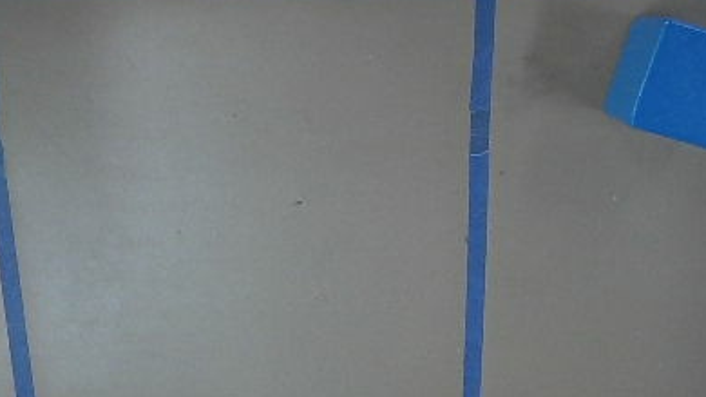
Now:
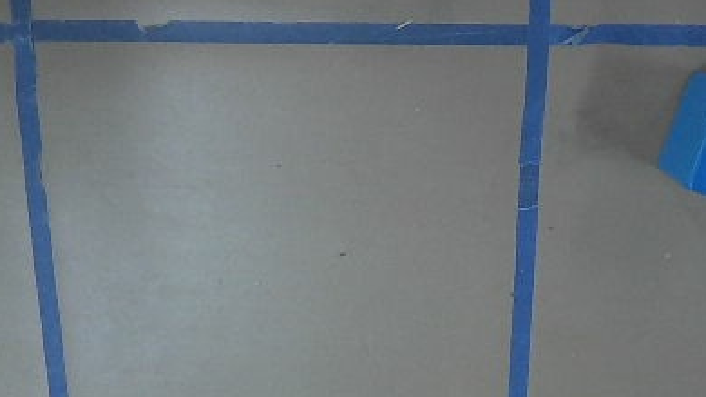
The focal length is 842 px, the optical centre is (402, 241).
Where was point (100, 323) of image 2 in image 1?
[60, 277]
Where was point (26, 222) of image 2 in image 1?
out of view
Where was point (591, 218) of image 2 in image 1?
[540, 162]
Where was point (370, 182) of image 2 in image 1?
[325, 130]
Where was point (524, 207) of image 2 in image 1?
[475, 153]
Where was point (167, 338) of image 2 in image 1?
[127, 290]
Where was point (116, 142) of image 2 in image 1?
[72, 93]
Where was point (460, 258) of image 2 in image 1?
[415, 204]
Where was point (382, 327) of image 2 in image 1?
[341, 274]
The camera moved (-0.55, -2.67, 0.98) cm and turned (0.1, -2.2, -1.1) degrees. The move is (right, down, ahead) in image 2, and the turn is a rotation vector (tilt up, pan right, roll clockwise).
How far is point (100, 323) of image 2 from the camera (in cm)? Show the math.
Same point in image 1: (60, 277)
Lens distortion: small
With the camera's turn undone = (60, 277) rotated by (-0.1, 2.2, 1.1) degrees = (96, 272)
Parallax in y = 272 - 323 = -51 px
Pixels from centre = 272 - 241 = 31 px
Depth = (focal length * move down - pixels from centre * move ahead) / parallax = (842 * (-2.67) - 31 * 0.98) / (-51) = (-2248.14 - 30.38) / (-51) = -2278.52 / (-51) = 44.7 cm
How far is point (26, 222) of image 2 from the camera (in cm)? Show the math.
Same point in image 1: out of view, so can't triangulate
Depth by eye: about 42.5 cm
